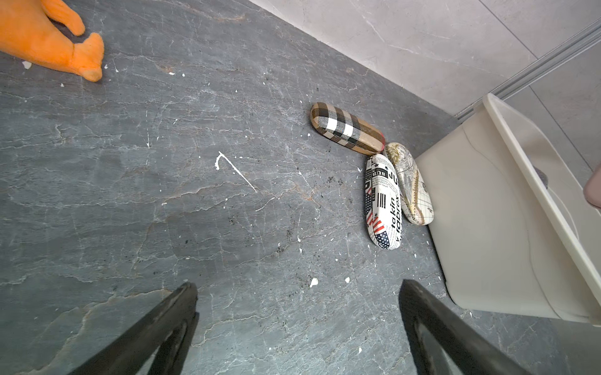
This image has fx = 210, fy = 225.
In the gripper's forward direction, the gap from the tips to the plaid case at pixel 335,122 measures 288 mm.
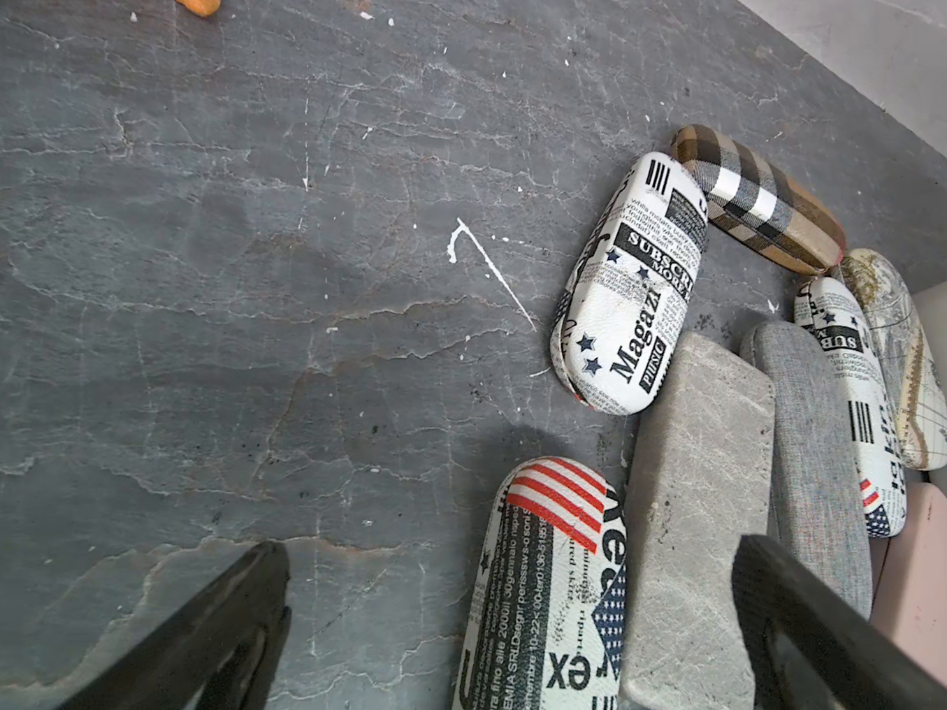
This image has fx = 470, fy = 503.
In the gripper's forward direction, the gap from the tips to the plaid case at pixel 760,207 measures 250 mm.
